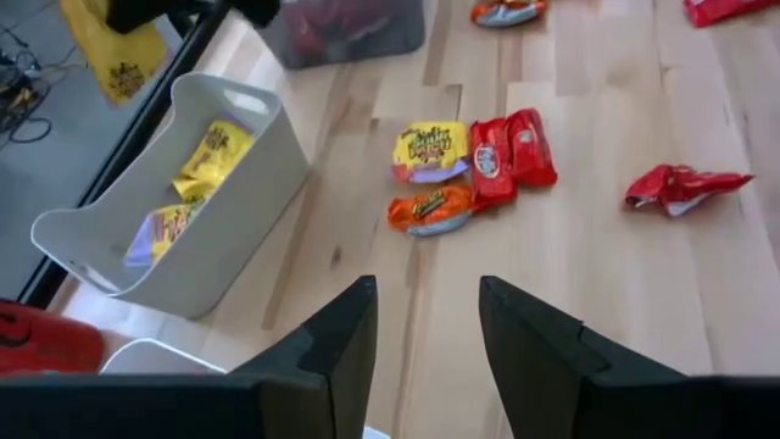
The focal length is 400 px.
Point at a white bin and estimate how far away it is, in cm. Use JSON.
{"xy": [85, 235], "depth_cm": 33.9}
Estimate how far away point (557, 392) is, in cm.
6.5
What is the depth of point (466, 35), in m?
0.431
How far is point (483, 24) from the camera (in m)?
0.434
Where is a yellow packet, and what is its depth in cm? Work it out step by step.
Position in the image: (226, 144)
Edges: (200, 181), (237, 126)
Size in the image = sqrt((237 - 200)**2 + (181 - 126)**2) = 66 px
Actual size ~ 6.5 cm
Depth = focal length * actual size / size in the image = 400 * 6.5 / 66 = 39.4 cm
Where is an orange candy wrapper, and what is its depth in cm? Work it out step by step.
Position in the image: (432, 214)
Edges: (390, 223), (471, 202)
Size in the image = sqrt((471 - 390)**2 + (223 - 202)**2) = 84 px
Actual size ~ 6.7 cm
Depth = focal length * actual size / size in the image = 400 * 6.7 / 84 = 31.9 cm
